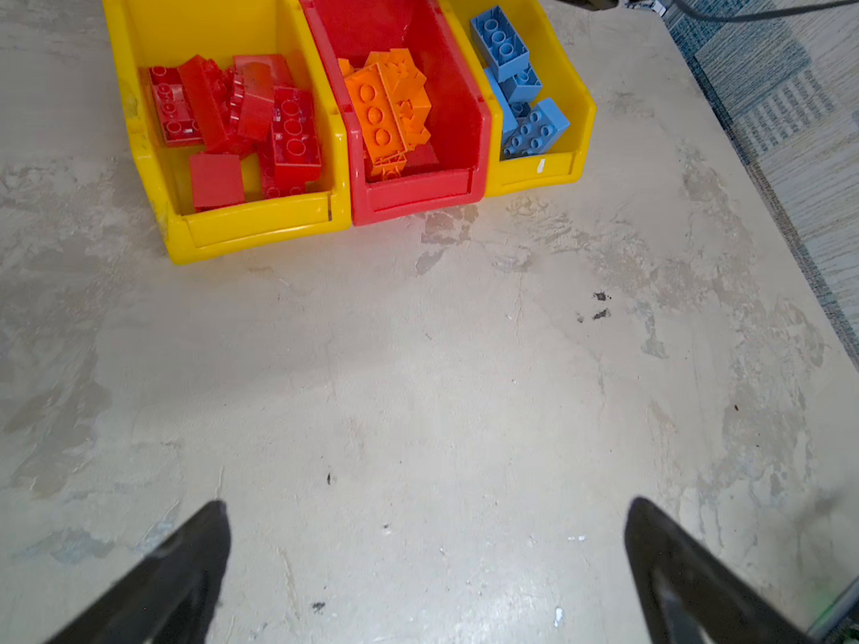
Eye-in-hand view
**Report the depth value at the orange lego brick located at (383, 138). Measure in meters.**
0.320 m

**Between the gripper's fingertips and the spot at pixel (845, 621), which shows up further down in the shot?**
the spot at pixel (845, 621)

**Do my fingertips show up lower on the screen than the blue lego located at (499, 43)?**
yes

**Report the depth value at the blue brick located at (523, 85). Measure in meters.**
0.387 m

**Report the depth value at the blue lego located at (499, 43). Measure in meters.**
0.379 m

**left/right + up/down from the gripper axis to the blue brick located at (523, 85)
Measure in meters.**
right: 0.090 m, up: 0.075 m

